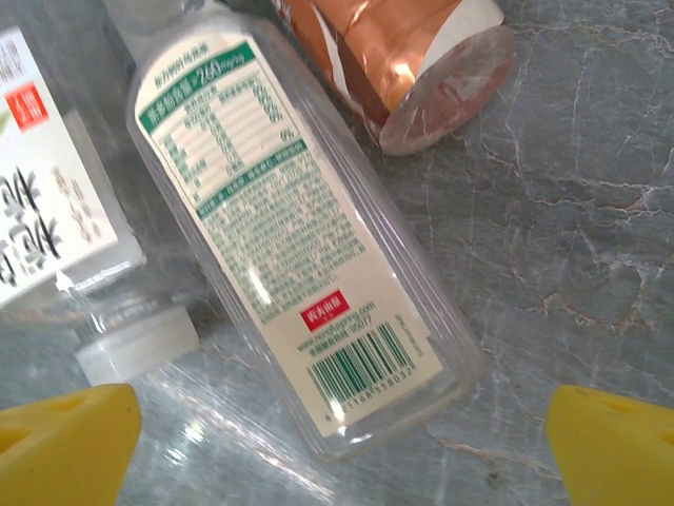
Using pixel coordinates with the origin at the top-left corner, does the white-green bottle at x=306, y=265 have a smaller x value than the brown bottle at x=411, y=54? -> yes
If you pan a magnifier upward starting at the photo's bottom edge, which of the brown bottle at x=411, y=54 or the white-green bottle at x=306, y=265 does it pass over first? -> the white-green bottle
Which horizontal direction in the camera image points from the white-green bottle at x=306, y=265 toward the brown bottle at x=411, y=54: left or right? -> right
